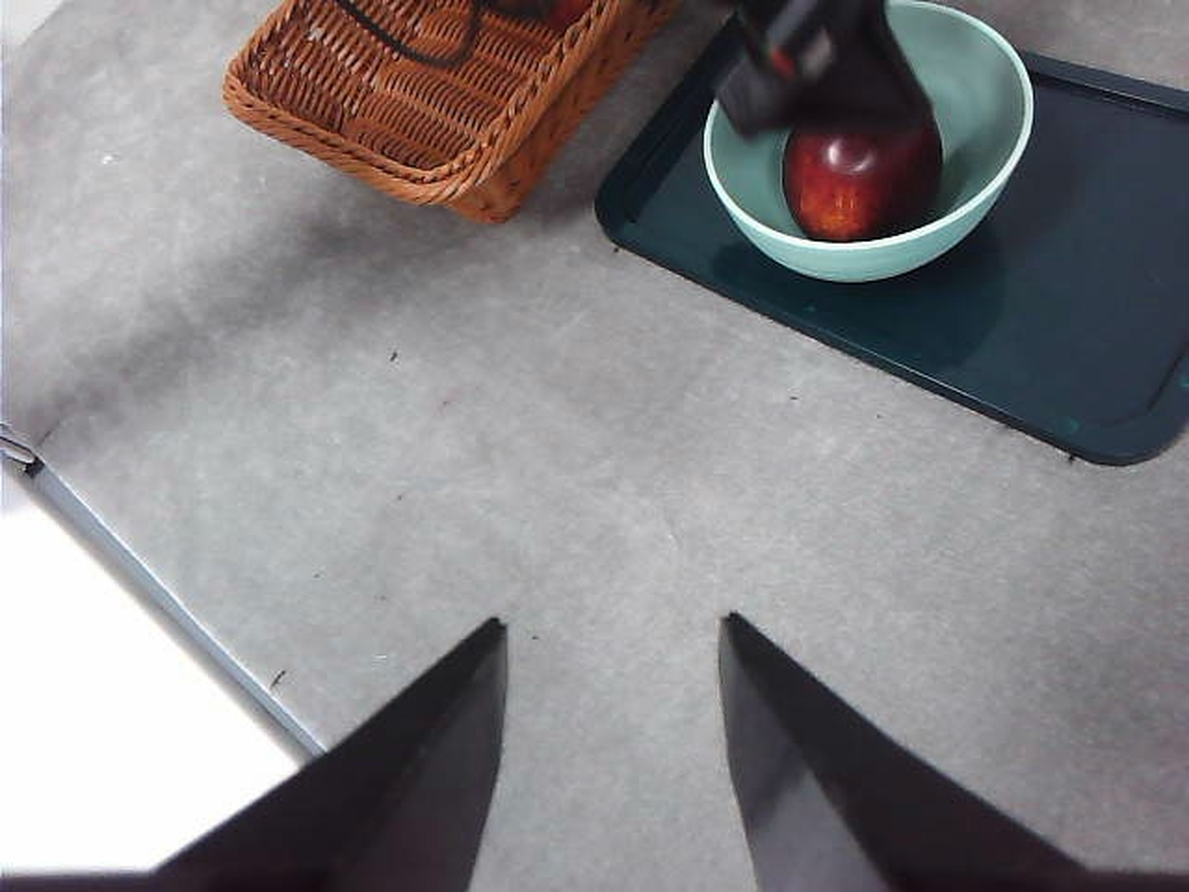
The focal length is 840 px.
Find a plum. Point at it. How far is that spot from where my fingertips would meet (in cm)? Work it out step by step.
Where the fingertips would meet: at (616, 644), depth ≈ 12.3 cm
Plum: at (859, 177), depth ≈ 31.5 cm
Forward = object depth - fingertip depth = 31.5 - 12.3 = 19.2 cm
Right of the fingertips ≈ 9.3 cm
Down from the fingertips ≈ -13.0 cm
Distance = sqrt(forward^2 + right^2 + down^2) = sqrt(19.2^2 + 9.3^2 + (-13.0)^2) = 25.0 cm
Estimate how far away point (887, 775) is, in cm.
7.9
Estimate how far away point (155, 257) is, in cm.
49.8
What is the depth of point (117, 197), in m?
0.53
